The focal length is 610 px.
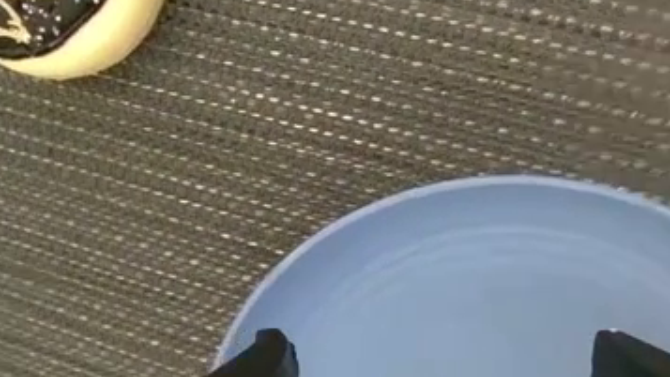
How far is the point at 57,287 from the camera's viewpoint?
24.0cm

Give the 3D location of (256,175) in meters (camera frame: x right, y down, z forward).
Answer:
(-0.026, -0.004, 0.212)

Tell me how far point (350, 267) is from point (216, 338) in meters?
0.07

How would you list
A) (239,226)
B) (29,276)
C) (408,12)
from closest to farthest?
(408,12)
(239,226)
(29,276)

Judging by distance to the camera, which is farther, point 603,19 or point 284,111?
point 284,111

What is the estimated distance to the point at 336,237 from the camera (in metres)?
0.18

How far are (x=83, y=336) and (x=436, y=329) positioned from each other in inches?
5.45

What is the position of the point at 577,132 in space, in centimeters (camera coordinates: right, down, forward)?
(7.3, -1.7, 18.0)

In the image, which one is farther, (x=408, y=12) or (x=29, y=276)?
(x=29, y=276)

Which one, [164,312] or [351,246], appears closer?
[351,246]

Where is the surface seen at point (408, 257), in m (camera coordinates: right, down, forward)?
(0.023, 0.022, 0.188)

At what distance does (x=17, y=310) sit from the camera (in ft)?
0.81

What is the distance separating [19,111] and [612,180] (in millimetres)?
209

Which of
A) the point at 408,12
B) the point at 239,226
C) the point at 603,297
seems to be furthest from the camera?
the point at 239,226

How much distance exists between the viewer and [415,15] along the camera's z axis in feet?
0.63

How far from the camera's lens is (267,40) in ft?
0.68

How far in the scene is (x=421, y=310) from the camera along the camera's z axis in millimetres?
191

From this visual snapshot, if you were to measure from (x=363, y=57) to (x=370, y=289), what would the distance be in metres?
0.07

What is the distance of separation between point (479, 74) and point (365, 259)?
67 millimetres

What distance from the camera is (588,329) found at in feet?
0.56

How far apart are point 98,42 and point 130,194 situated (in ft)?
0.18

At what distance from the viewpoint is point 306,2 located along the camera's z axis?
201mm

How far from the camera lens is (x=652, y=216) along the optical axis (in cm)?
14.9
